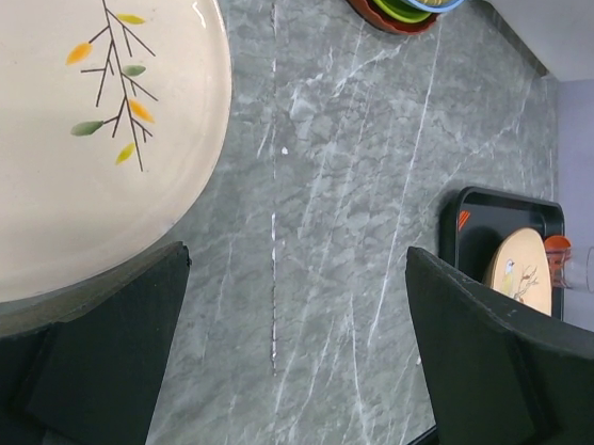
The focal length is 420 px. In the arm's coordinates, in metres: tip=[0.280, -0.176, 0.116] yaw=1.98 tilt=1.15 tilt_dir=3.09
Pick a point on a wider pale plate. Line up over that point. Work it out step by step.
Wider pale plate: at (81, 179)
Where the gripper would land: (169, 247)
Gap right in the image ≈ -0.046 m
Gap up in the image ≈ 0.031 m
Image right, in the arm's axes = (cos(yaw), sin(yaw)) = (cos(1.98), sin(1.98)) = (-0.398, 0.917)
Image up, in the arm's axes = (-sin(yaw), cos(yaw)) = (-0.917, -0.398)
Move = gap right · image right + gap up · image up = -0.046 · (-0.398, 0.917) + 0.031 · (-0.917, -0.398) = (-0.010, -0.055) m
New position = tip + move = (0.280, -0.176) + (-0.010, -0.055) = (0.270, -0.231) m
Length of the move = √((-0.010)² + (-0.055)²) = 0.056 m
Lined up already (within 0.02 m)? 0.056 ≥ 0.02, so no
